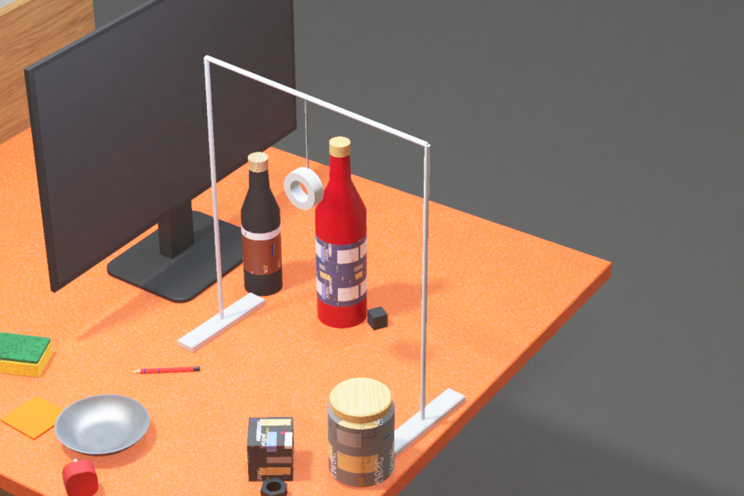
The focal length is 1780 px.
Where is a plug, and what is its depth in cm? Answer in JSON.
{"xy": [80, 478], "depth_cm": 234.4}
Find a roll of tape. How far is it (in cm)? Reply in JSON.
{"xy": [310, 184], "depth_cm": 239.2}
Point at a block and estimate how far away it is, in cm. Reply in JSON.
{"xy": [377, 318], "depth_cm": 267.0}
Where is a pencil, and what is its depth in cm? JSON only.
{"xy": [168, 370], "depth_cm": 259.0}
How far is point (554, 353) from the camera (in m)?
3.906
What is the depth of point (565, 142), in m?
4.678
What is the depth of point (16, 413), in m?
2.509
